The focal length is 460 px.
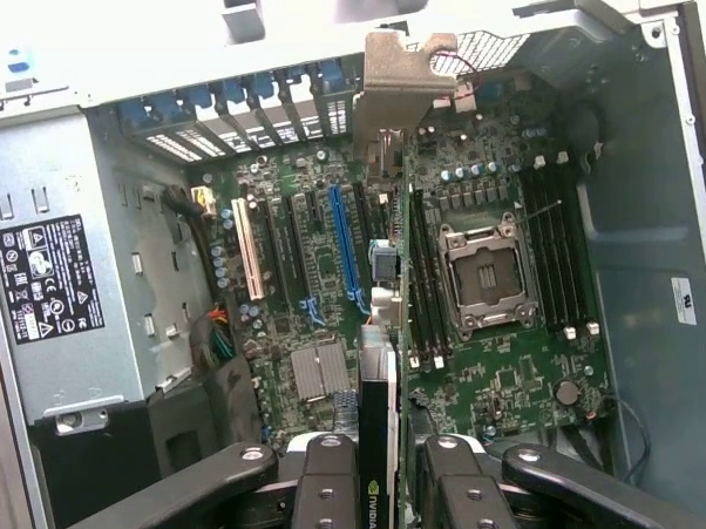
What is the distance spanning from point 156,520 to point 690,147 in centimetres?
30.0

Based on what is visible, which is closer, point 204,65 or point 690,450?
point 204,65

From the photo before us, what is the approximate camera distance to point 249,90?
0.284 metres

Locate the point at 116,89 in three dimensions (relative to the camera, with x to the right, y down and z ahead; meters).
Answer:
(-0.127, -0.094, 0.248)

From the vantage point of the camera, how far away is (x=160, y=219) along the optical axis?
1.074ft

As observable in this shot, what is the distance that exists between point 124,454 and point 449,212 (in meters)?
0.295

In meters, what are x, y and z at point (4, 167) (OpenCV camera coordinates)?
(-0.192, -0.054, 0.254)

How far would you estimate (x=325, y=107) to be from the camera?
0.313m

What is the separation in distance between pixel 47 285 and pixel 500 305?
1.078 ft

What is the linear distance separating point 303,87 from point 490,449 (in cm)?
33.1

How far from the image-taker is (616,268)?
0.363m

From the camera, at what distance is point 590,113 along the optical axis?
34.8 centimetres

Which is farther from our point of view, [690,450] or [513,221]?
[513,221]

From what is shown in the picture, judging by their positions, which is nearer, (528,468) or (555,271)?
(528,468)

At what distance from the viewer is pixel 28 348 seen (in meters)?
0.256

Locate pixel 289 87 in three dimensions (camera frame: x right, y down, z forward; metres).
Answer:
(-0.040, -0.111, 0.288)

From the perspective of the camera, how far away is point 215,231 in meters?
0.399

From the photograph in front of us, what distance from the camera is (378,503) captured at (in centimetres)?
12.0

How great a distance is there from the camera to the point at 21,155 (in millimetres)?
254

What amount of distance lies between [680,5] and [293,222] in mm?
292

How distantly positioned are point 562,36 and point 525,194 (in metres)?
0.139

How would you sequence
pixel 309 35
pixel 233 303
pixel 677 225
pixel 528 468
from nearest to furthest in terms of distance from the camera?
pixel 528 468
pixel 309 35
pixel 677 225
pixel 233 303

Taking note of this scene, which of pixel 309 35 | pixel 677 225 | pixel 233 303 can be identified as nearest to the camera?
pixel 309 35
